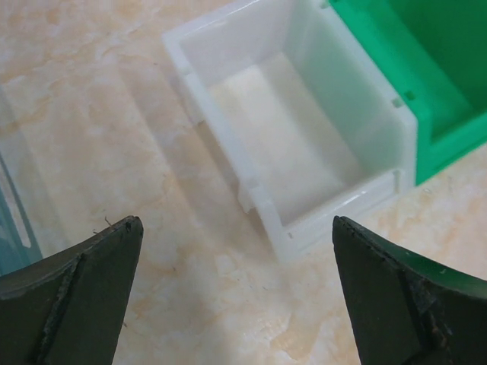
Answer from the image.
Which way should the end effector shift to line up with the white bin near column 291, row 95, left or right? Answer in JSON.
=> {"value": "right"}
Let me know the depth of the white bin. In cm, please. Answer in JSON.
=> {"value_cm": 30.0}
